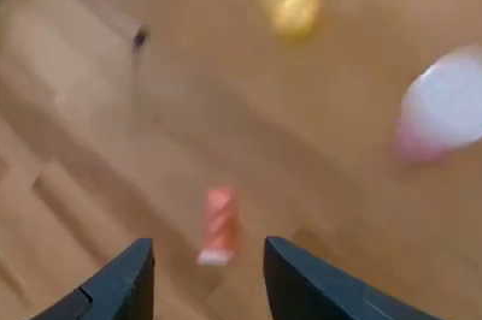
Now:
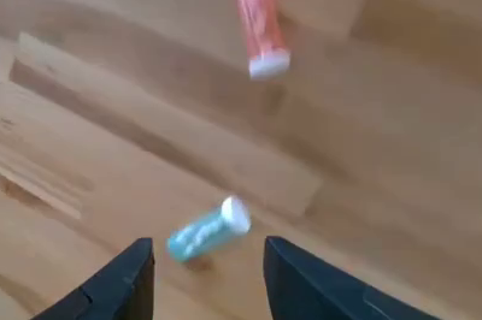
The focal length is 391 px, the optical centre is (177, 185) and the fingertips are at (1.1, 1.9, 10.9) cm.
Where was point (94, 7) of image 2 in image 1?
[109, 163]
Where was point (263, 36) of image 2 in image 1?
[215, 235]
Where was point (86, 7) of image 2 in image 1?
[103, 161]
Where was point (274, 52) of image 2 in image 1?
[220, 249]
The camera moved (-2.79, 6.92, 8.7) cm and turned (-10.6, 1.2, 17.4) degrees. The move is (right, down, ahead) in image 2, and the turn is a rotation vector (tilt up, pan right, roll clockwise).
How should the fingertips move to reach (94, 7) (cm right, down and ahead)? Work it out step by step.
In image 1: (109, 163)
Lens distortion: small
With the camera's turn undone = (109, 163) rotated by (10.6, -1.2, -17.4) degrees = (84, 113)
Disparity in y = 113 − 7 = 106 px
Pixels from centre = 113 − 185 = -72 px
Depth = (focal length × move down − pixels from centre × move ahead) / disparity = (391 × 6.92 − (-72) × 8.7) / 106 = (2705.72 − (-626.4)) / 106 = 3332.12 / 106 = 31.4 cm
Right of the camera = (x − centre x) × depth / focal length = (94 − 177) × 31.4 / 391 = -6.7 cm
Down from the camera = (y − centre y) × depth / focal length = (7 − 185) × 31.4 / 391 = -14.3 cm
From the fingertips = (right, down, depth) − fingertips = (-6.7, -14.3, 31.4) − (1.1, 1.9, 10.9) = (-7.8, -16.2, 20.5) cm
Would closing now pinch that exact spot? no
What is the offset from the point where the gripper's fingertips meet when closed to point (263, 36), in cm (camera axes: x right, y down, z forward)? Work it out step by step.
In image 1: (215, 235)
Lens distortion: small
With the camera's turn undone = (215, 235) rotated by (10.6, -1.2, -17.4) degrees = (209, 151)
Disparity in y = 151 − 36 = 115 px
Pixels from centre = 151 − 185 = -34 px
Depth = (focal length × move down − pixels from centre × move ahead) / disparity = (391 × 6.92 − (-34) × 8.7) / 115 = (2705.72 − (-295.8)) / 115 = 3001.52 / 115 = 26.1 cm
Right of the camera = (x − centre x) × depth / focal length = (263 − 177) × 26.1 / 391 = 5.7 cm
Down from the camera = (y − centre y) × depth / focal length = (36 − 185) × 26.1 / 391 = -9.9 cm
From the fingertips = (right, down, depth) − fingertips = (5.7, -9.9, 26.1) − (1.1, 1.9, 10.9) = (4.6, -11.8, 15.2) cm
Would closing now pinch that exact spot? no
